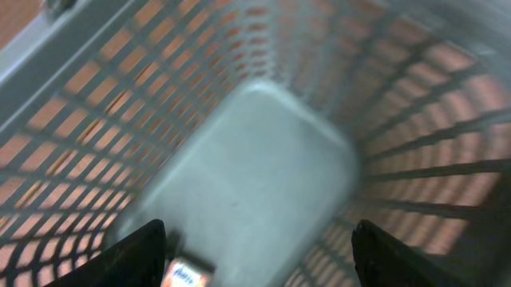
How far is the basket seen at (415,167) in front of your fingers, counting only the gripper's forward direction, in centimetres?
14.3
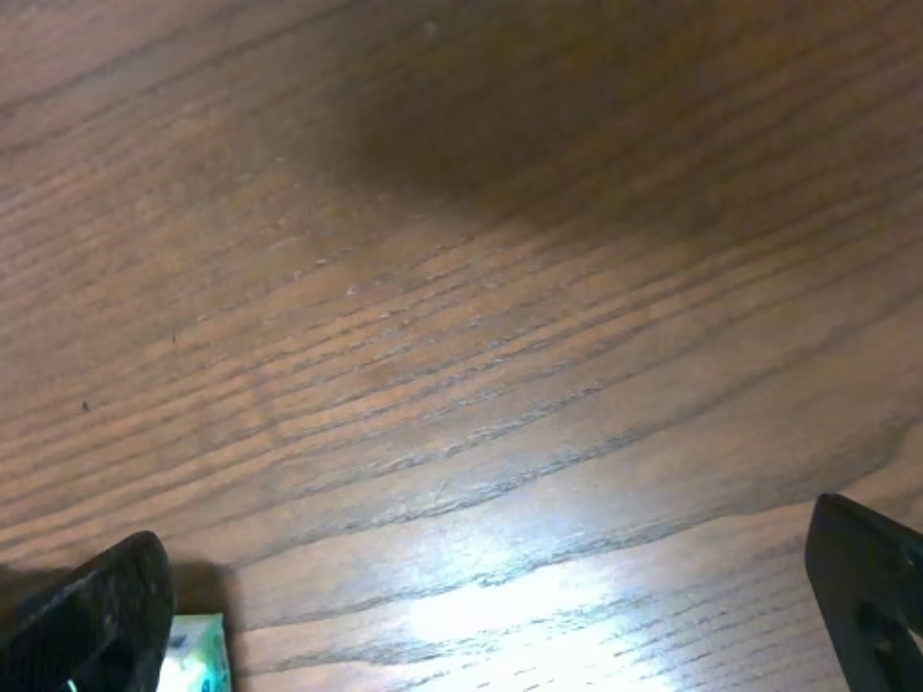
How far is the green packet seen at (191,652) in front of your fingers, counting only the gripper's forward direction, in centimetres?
5.4
